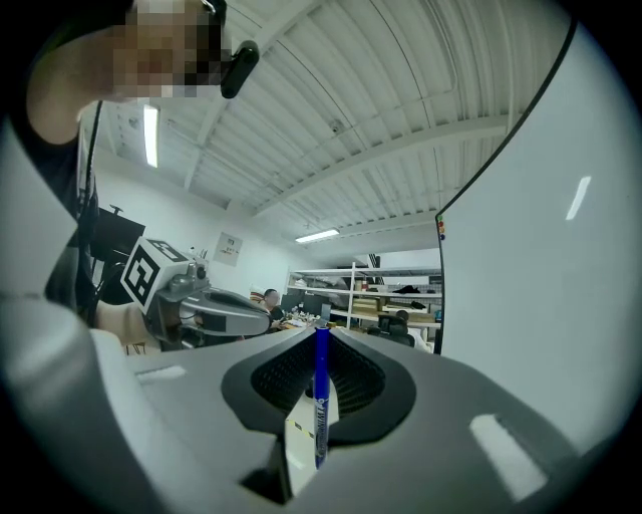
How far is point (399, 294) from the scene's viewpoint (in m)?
2.098

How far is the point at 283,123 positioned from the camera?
4.258 ft

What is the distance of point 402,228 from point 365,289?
5.028 ft

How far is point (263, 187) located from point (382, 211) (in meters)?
2.121

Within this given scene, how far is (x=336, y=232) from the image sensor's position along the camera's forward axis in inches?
105.90

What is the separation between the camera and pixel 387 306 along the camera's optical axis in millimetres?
2192

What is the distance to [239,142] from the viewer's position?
151.8cm

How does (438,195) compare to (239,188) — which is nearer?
(438,195)

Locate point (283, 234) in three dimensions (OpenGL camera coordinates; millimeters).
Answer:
(-992, 542, -3770)

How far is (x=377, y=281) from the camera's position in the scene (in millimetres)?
5748

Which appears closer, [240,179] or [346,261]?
[240,179]

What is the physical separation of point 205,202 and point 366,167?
2.936m

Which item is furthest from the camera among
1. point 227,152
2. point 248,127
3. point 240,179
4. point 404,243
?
point 404,243

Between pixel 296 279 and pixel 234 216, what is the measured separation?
2.136 meters

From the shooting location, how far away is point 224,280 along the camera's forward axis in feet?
8.333

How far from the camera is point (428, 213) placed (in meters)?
2.264

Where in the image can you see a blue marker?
[321,402]

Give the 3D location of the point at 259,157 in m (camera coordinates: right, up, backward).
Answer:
(-0.853, 1.334, -1.759)
